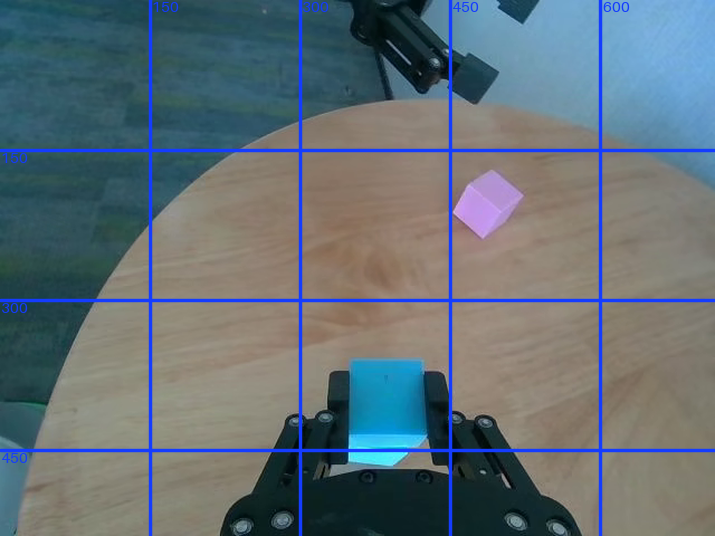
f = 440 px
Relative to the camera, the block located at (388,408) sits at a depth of 15.8 cm.
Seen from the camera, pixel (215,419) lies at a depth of 21.5 cm.
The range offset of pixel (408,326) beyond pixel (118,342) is 3.9 cm.
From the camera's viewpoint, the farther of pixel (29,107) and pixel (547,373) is pixel (29,107).
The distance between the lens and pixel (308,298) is 26.5 cm.
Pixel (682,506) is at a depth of 23.4 cm.
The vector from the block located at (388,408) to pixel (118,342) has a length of 15.2 cm.
